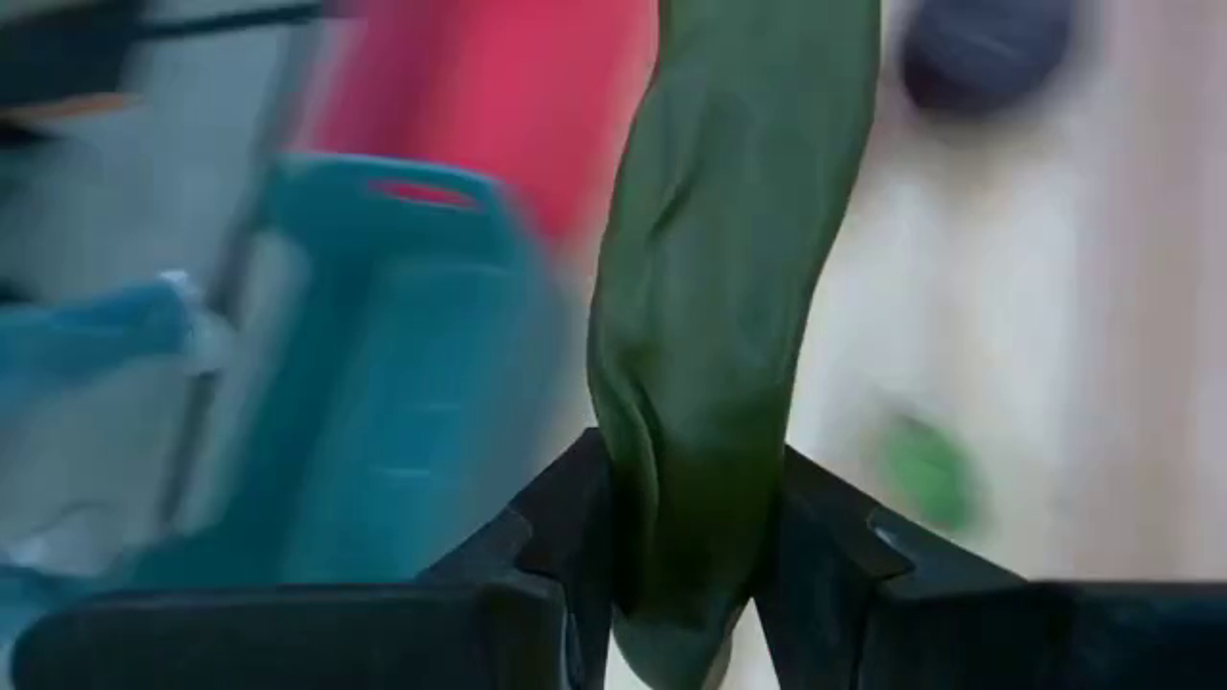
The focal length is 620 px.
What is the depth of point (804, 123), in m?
0.076
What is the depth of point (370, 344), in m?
0.310
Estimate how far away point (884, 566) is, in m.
0.061
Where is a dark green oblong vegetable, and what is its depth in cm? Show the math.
Position in the image: (756, 108)
Edge pixels: (593, 301), (796, 351)
Apparent span = sqrt((796 - 593)^2 + (351 - 301)^2) = 209 px
True span: about 2.7 cm
Distance from the camera = focal length * true span / apparent span = 620 * 2.7 / 209 = 8.0 cm
